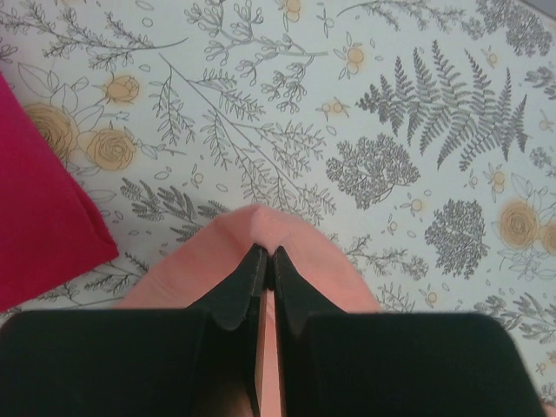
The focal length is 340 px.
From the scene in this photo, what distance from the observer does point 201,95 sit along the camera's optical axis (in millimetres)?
227

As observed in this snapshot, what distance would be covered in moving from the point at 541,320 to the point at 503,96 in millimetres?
190

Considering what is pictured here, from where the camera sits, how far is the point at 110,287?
21.1cm

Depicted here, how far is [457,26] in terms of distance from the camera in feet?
0.896

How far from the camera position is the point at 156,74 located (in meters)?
0.221

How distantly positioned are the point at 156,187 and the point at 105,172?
3.2cm

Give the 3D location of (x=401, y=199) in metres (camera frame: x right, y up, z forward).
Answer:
(0.099, 0.009, 0.257)

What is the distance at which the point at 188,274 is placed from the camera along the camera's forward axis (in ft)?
0.672

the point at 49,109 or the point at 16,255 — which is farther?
the point at 49,109

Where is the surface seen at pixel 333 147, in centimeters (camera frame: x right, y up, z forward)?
(4.5, 4.7, 24.6)

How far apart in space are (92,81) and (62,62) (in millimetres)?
20

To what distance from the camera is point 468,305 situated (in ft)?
0.877

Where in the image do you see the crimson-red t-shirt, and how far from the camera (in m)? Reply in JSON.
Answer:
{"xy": [43, 209], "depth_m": 0.178}

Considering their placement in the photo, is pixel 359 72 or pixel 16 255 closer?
pixel 16 255

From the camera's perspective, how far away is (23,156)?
0.172 metres

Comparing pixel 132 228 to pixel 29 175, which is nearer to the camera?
pixel 29 175

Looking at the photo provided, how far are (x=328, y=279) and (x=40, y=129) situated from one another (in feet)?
0.660

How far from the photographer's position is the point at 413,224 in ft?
0.849
